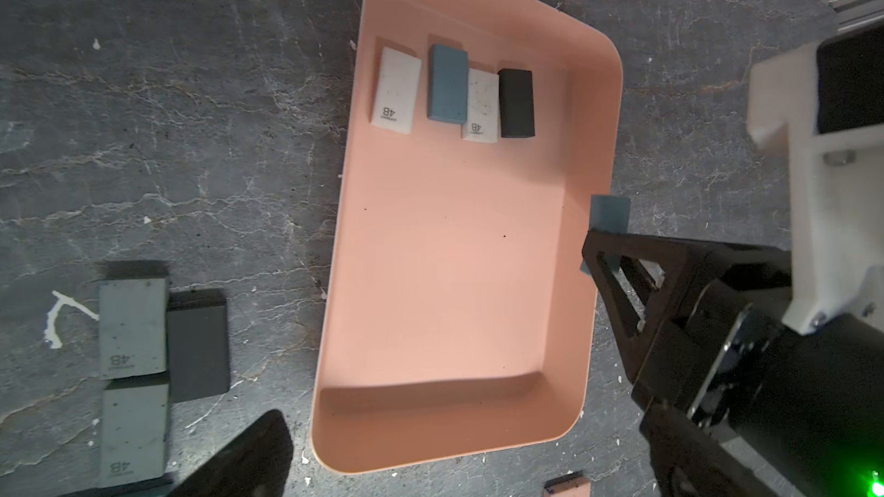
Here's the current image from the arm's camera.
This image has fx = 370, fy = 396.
Query: Is the white eraser @ 401,66's width under 2 inches? Yes or no?
Result: Yes.
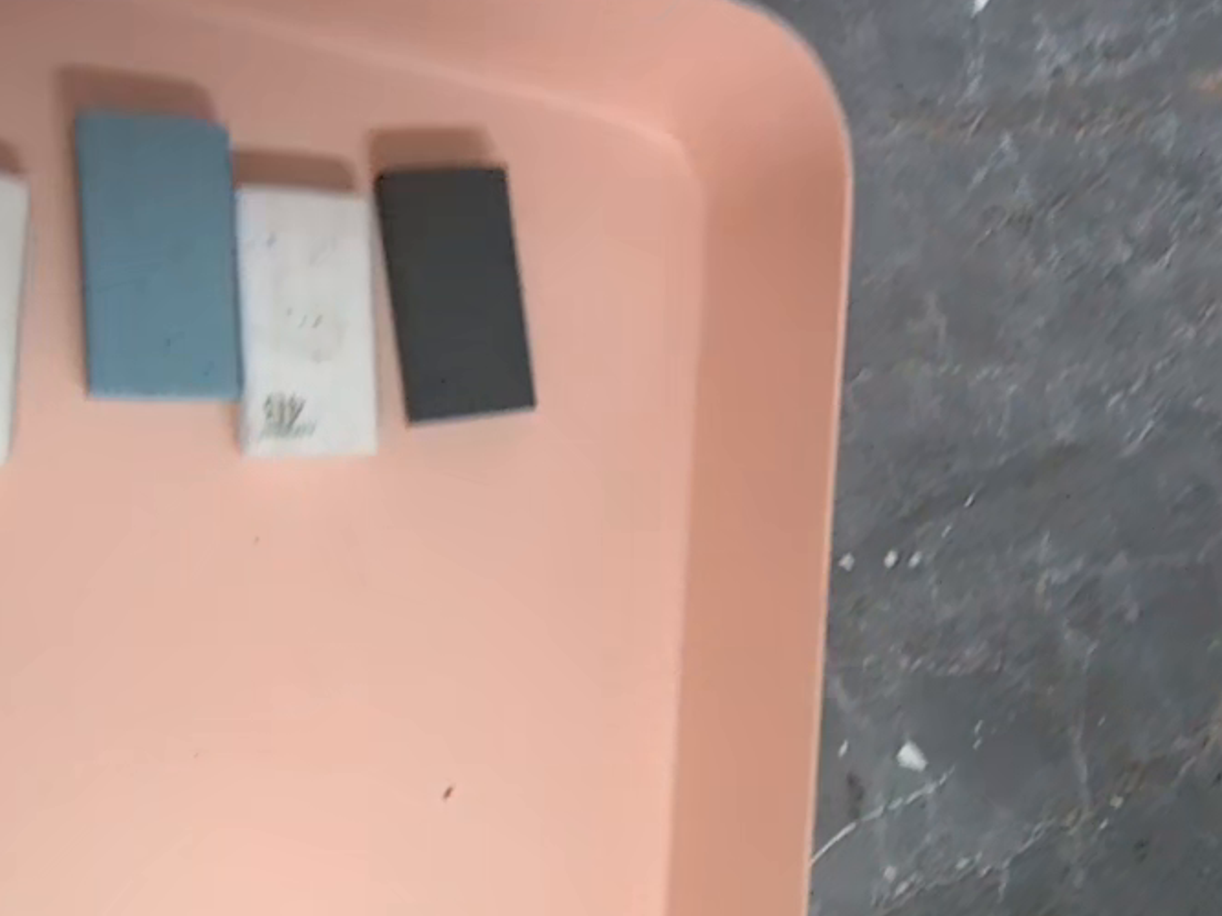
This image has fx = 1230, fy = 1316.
Query: Is the blue eraser @ 156,169's width under 0.5 inches? Yes or no?
Result: No.
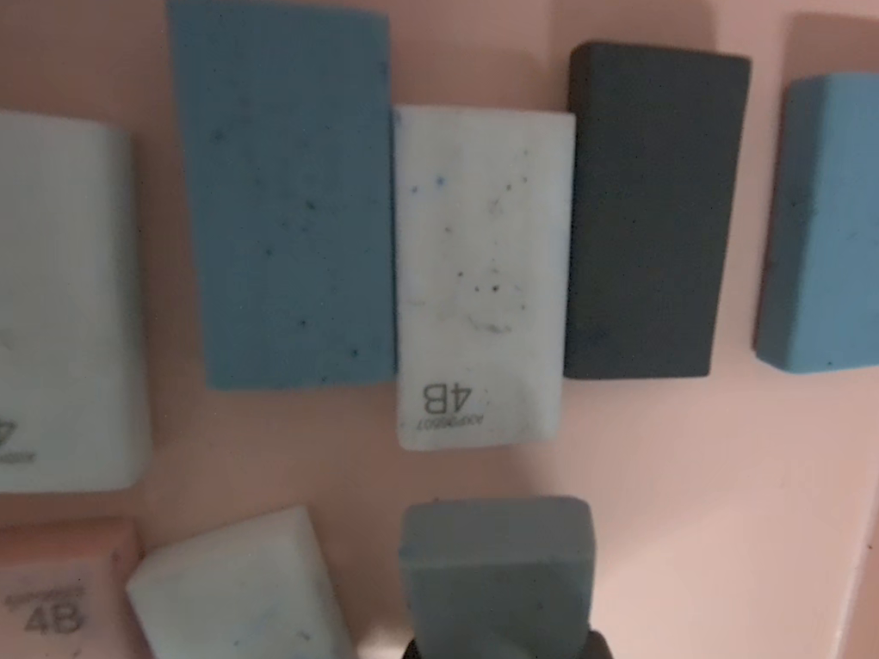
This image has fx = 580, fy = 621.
Query: Is the small white eraser @ 483,164's width under 0.4 inches? Yes or no?
Result: No.
